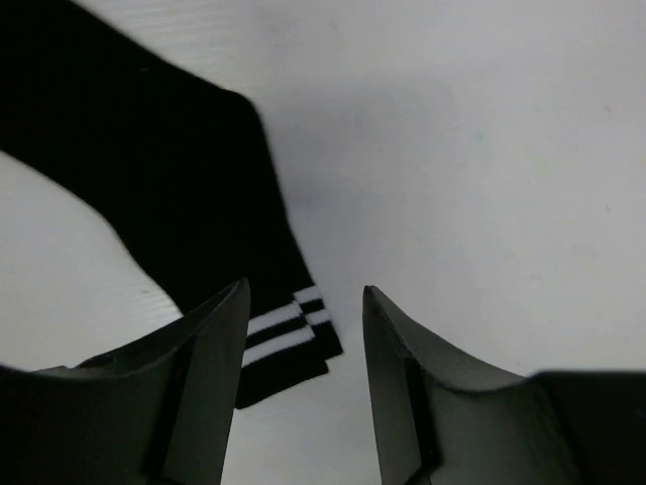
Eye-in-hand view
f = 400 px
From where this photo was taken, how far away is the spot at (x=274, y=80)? 0.231 metres
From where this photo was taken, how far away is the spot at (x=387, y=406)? 0.092 metres
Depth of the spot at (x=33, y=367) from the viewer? 0.244 metres
